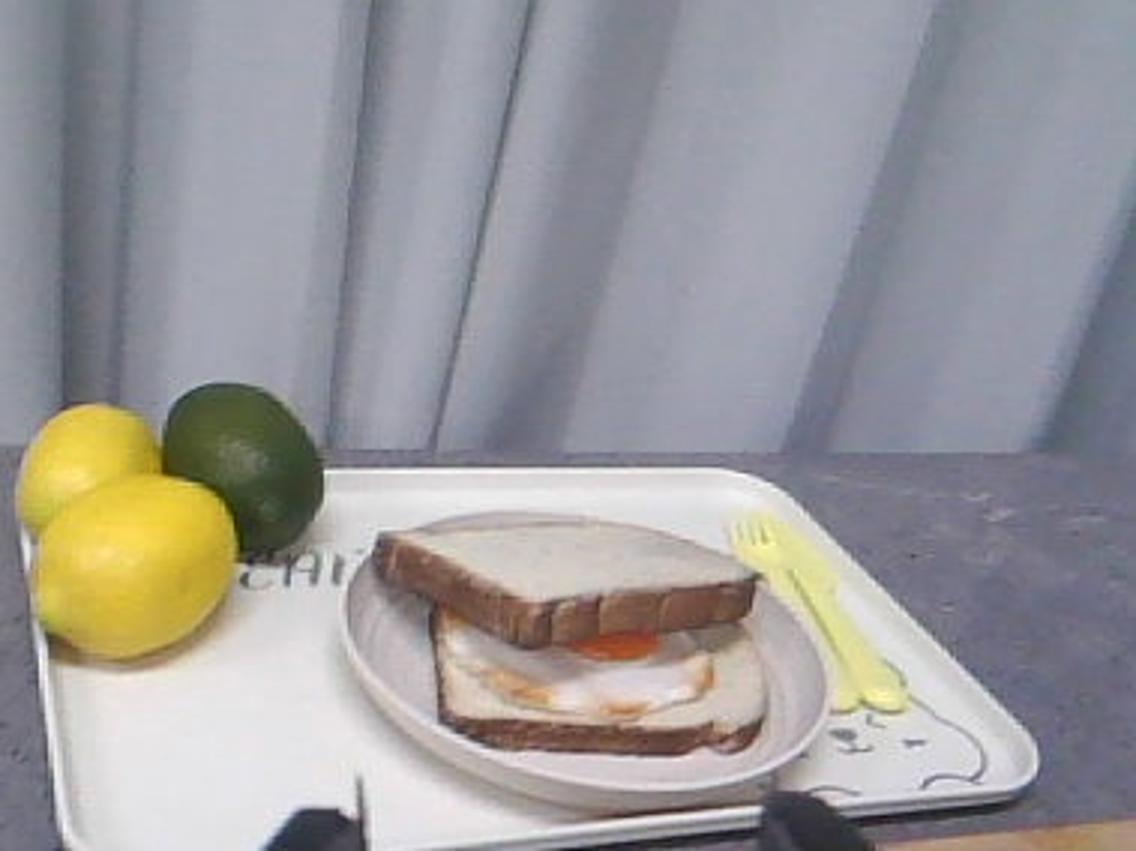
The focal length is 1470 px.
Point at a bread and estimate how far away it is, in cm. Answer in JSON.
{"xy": [562, 579], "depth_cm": 55.3}
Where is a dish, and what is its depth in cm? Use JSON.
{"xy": [388, 645], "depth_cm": 59.7}
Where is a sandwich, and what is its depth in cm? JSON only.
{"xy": [588, 633], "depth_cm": 53.9}
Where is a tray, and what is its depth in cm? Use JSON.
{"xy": [187, 750], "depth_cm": 51.9}
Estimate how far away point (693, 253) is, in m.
0.818
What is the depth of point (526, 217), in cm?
71.9
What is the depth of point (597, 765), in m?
0.544
